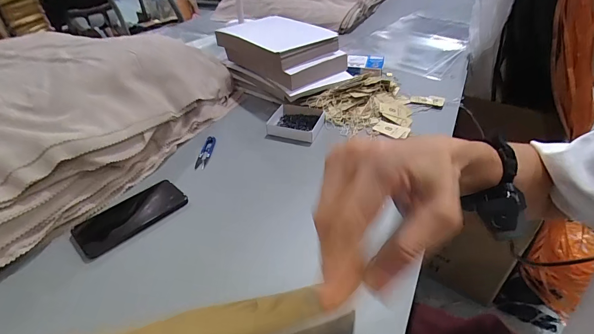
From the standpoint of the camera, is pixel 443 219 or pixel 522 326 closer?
pixel 443 219

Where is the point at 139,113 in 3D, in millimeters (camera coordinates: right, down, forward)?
(-305, -104, 637)

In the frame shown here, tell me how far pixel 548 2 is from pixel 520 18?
0.09 m

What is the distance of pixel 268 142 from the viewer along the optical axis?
2.318ft

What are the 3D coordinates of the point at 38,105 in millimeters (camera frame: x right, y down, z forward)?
(-457, -110, 580)

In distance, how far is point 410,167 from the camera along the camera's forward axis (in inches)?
7.66

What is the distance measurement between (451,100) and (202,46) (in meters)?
0.83

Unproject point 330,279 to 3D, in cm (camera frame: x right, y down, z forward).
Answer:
(1.9, 6.2, 18.1)

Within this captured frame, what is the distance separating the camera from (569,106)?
101.1 centimetres

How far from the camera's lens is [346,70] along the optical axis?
34.22 inches

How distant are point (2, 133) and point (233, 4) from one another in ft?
3.38

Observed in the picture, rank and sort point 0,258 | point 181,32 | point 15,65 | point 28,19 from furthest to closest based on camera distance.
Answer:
point 28,19 → point 181,32 → point 15,65 → point 0,258

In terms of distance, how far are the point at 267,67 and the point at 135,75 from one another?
0.942 ft

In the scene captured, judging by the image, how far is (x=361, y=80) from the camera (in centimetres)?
80.9

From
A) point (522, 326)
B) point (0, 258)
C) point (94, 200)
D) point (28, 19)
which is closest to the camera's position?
point (0, 258)

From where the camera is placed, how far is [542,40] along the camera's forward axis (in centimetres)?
106.7

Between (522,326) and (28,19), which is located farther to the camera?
(28,19)

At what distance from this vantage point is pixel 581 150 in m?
0.31

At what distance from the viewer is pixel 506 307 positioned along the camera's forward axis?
1.06 metres

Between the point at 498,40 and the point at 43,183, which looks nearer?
the point at 43,183

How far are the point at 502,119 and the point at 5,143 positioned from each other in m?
1.42

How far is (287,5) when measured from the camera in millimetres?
1386

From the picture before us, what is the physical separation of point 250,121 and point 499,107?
38.00 inches
